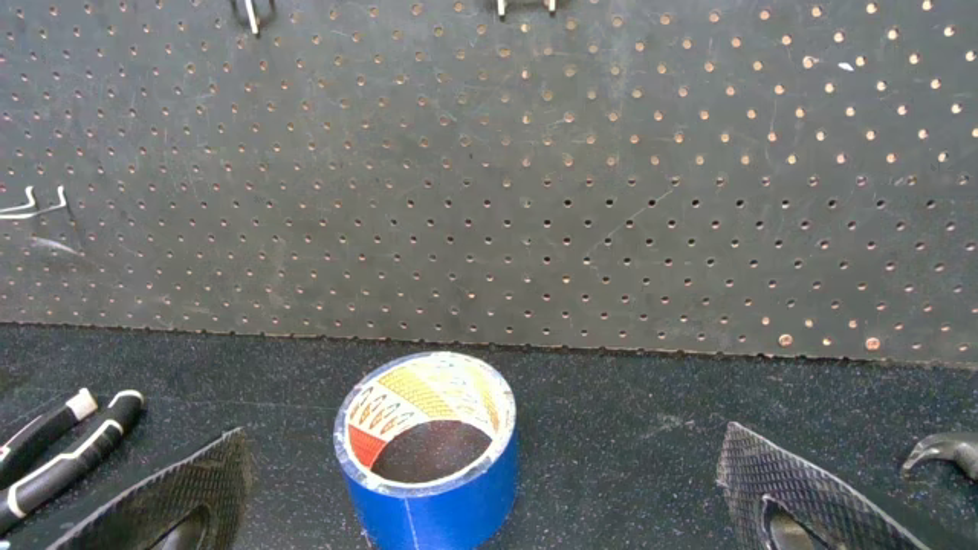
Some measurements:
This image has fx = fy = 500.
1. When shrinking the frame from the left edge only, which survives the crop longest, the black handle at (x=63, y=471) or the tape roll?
The tape roll.
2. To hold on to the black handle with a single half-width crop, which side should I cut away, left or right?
Right.
